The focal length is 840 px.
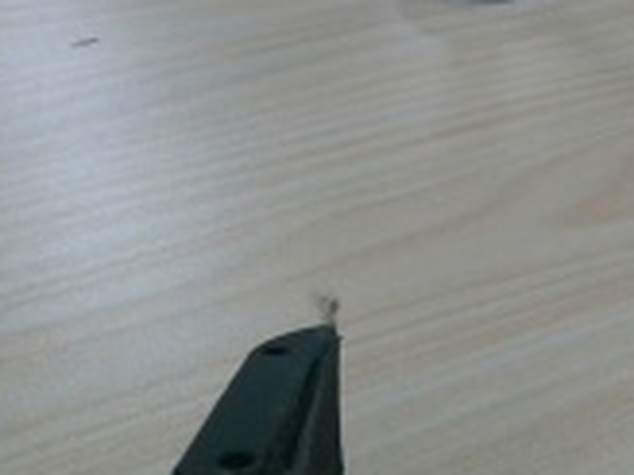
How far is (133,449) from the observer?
165 mm

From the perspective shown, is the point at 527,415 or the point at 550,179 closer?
the point at 527,415

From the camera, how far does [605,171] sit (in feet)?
0.756

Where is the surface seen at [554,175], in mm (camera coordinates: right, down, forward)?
(66, -17, 229)

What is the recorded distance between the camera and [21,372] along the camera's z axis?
18.3 centimetres

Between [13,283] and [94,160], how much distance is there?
51 millimetres

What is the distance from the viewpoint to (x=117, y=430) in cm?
16.9

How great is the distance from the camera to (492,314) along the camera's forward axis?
187mm

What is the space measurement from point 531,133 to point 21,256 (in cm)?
14.1

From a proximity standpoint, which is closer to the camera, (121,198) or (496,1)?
(121,198)

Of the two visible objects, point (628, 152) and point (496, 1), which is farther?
point (496, 1)

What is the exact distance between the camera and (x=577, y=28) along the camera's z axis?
29.7 centimetres

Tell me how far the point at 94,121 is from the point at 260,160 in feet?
0.176

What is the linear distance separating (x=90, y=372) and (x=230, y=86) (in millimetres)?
120

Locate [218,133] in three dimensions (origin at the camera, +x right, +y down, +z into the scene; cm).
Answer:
(-2.7, -2.9, 25.2)

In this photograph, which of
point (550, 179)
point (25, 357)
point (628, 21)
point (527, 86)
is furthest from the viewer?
point (628, 21)

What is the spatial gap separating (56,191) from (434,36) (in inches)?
5.41

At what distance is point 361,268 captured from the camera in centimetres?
20.1

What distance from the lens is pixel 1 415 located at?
0.571ft

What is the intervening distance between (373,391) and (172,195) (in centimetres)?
8.7

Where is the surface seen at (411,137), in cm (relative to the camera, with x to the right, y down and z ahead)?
(2.8, -2.9, 24.6)

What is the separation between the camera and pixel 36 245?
21.6 cm

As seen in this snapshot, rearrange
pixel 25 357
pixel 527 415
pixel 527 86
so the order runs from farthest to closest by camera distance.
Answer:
pixel 527 86 > pixel 25 357 > pixel 527 415
